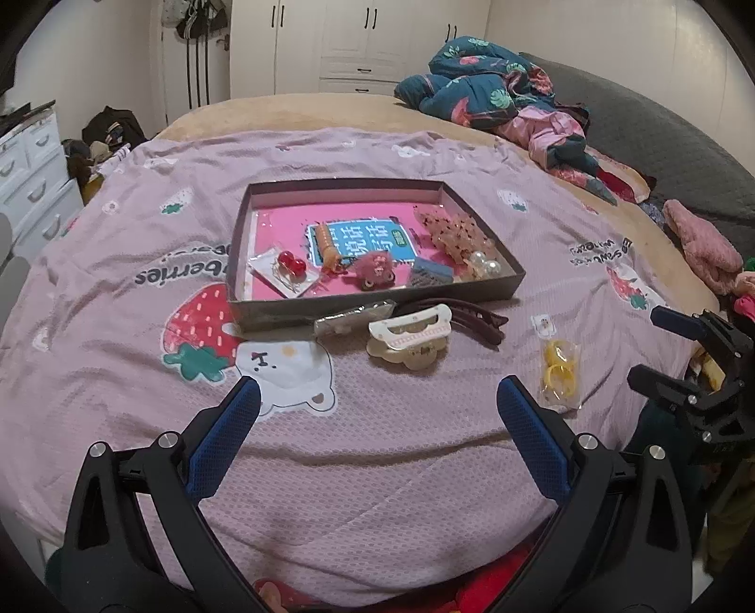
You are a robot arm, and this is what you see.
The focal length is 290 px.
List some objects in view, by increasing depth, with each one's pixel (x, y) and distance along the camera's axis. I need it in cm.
- shallow cardboard box: [250, 315], 22.6 cm
- cream hair claw clip: [415, 340], 22.6 cm
- clear plastic packet: [348, 321], 22.7 cm
- clear plastic packet: [561, 358], 24.4 cm
- dark brown hair clip: [484, 325], 25.7 cm
- clear plastic packet: [291, 276], 28.2 cm
- teal floral blanket: [473, 82], 97.9 cm

